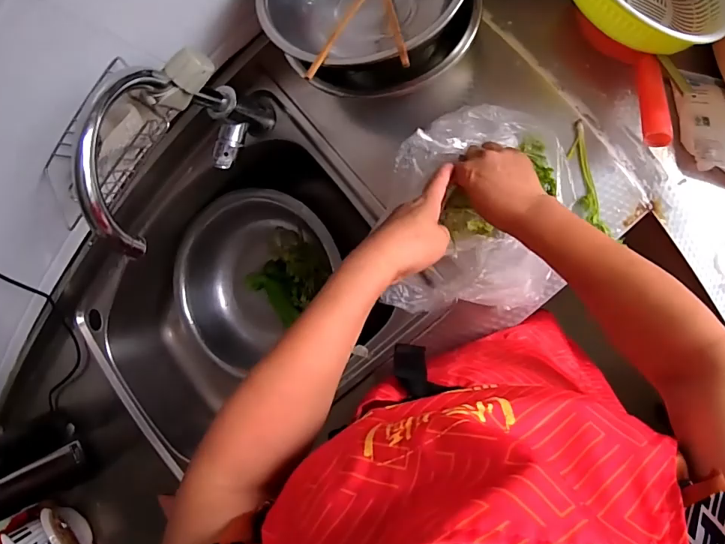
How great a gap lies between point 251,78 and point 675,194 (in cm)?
60.0

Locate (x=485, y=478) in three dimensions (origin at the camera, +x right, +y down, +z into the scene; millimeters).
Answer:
(56, 96, 195)

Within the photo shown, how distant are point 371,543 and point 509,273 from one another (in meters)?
0.35

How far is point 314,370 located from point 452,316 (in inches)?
10.08

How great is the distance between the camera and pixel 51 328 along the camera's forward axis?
74.9 cm

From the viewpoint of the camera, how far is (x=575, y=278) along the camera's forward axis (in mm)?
384

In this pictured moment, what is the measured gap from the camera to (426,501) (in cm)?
20.7

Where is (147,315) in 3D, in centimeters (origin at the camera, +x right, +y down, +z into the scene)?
(-43.3, 8.3, 85.3)

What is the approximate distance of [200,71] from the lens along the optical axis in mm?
410

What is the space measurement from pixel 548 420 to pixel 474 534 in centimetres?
11.8

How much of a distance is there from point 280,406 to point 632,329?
27.9 cm

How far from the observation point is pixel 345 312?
1.201 ft

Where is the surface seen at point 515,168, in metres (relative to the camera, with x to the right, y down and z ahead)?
(0.153, -0.105, 0.439)

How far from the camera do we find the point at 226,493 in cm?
28.6

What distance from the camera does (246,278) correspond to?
0.83m

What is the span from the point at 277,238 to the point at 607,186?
548 mm

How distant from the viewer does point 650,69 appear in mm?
406

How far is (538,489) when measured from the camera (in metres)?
0.16
